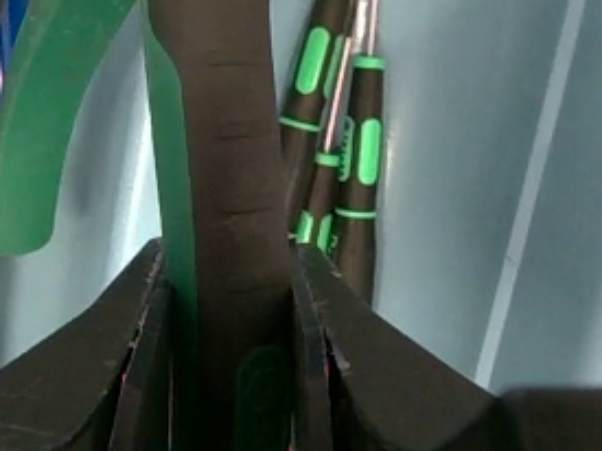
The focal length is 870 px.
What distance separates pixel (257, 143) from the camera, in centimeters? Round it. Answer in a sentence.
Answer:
The depth of pixel (257, 143) is 11 centimeters.
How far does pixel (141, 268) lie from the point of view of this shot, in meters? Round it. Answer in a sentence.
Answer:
Pixel (141, 268) has a depth from the camera of 0.13 meters.
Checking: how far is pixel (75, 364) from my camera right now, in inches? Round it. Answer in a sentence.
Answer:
Pixel (75, 364) appears at a camera distance of 4 inches.
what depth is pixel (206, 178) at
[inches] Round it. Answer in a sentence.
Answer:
The distance between the lens and pixel (206, 178) is 4 inches.
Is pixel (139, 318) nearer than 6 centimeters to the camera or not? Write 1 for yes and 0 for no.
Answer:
0
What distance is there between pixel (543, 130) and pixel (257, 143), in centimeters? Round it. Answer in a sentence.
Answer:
The estimated distance from pixel (257, 143) to pixel (543, 130) is 16 centimeters.
